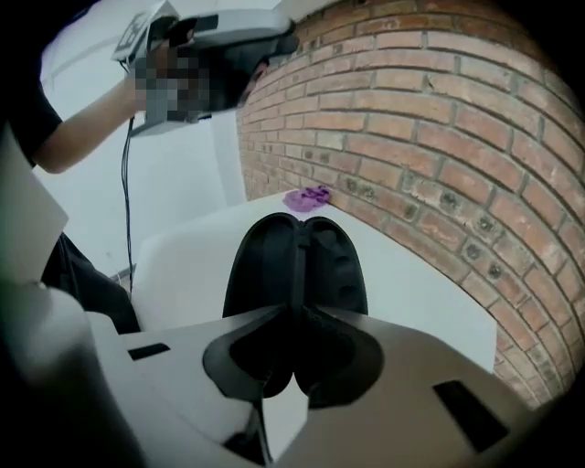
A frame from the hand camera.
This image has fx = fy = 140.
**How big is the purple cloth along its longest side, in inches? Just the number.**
5.9

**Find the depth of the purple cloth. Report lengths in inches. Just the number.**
16.7

